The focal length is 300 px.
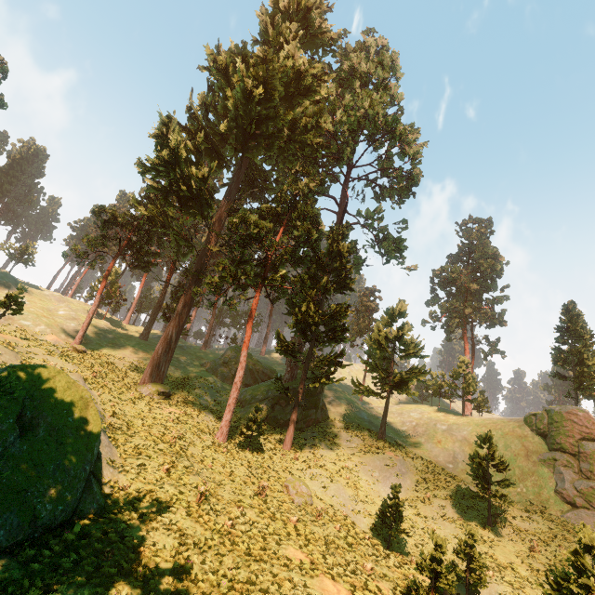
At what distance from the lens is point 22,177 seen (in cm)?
6912

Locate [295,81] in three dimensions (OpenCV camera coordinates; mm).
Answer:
(-283, -26338, 36250)

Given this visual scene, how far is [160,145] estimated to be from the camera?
2653cm

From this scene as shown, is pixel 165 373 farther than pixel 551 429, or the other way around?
pixel 551 429

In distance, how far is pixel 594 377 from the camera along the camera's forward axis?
37.8 metres

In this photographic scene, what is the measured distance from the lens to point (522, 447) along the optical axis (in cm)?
3259

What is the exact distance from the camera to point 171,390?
1219 inches

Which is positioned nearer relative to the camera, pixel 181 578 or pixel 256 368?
pixel 181 578

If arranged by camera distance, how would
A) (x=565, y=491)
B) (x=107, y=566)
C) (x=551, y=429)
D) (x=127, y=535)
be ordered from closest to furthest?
1. (x=107, y=566)
2. (x=127, y=535)
3. (x=565, y=491)
4. (x=551, y=429)

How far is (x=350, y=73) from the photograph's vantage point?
47031 mm

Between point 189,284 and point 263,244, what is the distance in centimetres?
901

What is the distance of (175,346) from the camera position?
29.5m

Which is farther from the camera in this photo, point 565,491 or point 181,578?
point 565,491

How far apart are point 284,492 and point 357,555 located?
17.5 ft

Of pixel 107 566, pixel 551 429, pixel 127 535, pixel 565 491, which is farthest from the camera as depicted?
pixel 551 429

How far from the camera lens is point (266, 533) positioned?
14070mm

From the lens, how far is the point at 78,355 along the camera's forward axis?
27938 millimetres

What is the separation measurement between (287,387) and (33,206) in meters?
82.4

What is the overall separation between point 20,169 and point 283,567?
93.7 metres

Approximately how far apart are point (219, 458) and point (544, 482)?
103ft

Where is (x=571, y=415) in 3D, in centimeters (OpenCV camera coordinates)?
(2850, 1224, 3097)

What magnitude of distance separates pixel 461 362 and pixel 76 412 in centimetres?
4744

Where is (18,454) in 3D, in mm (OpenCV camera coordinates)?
(-9266, 5196, 9867)
